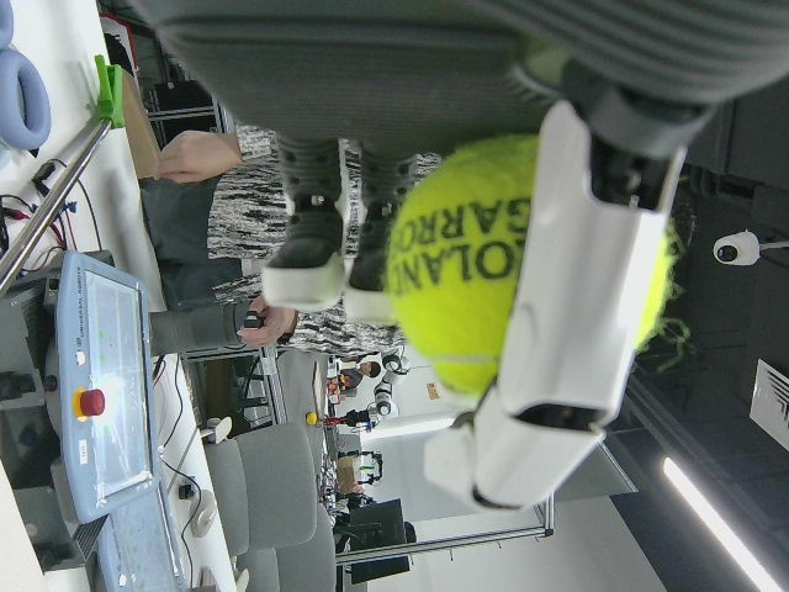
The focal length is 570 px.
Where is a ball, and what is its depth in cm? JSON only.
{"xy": [459, 231], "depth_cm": 9.7}
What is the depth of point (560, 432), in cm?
8.2
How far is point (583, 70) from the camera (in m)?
0.070
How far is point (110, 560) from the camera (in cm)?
76.1
